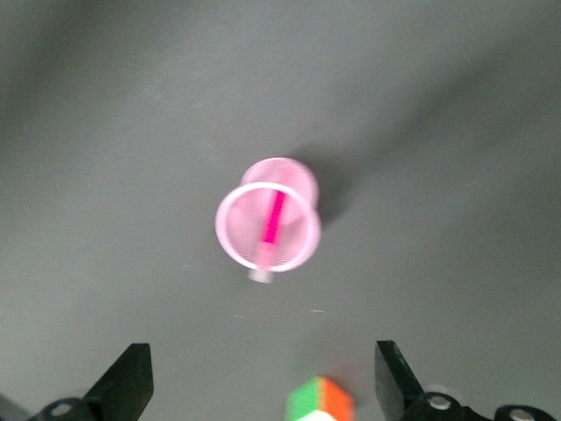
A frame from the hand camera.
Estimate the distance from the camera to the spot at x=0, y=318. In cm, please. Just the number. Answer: 56.2
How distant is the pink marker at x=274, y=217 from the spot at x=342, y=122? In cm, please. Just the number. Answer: 12.3
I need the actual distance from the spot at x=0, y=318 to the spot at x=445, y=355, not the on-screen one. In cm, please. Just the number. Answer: 63.4
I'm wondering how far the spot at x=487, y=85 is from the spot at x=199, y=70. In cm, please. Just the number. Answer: 28.6
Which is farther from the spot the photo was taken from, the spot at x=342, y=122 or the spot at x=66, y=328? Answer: spot at x=66, y=328
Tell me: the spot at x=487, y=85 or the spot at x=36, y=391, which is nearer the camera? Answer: spot at x=487, y=85
